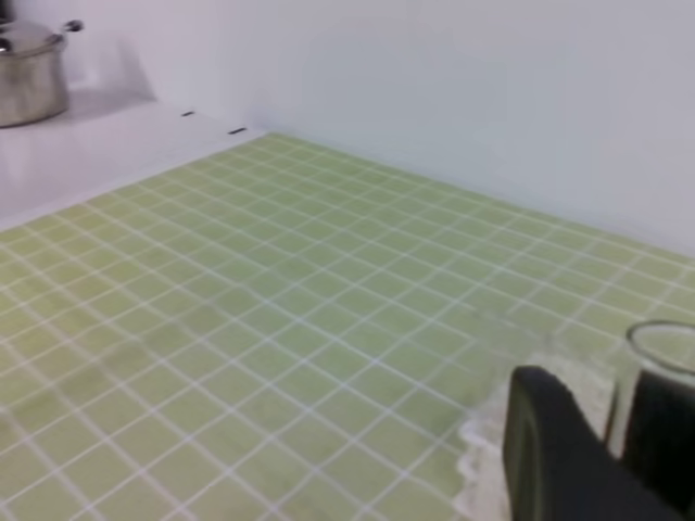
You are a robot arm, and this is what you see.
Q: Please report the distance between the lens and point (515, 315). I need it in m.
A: 0.608 m
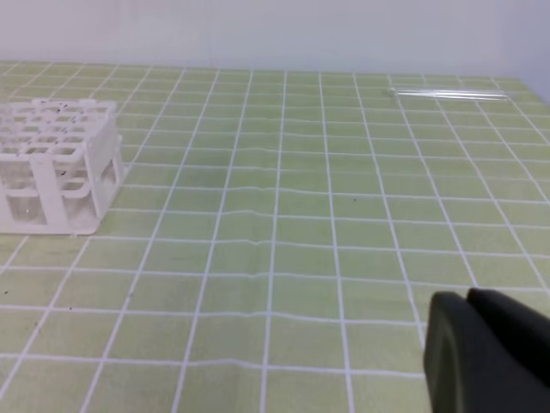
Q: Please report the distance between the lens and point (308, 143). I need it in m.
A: 0.548 m
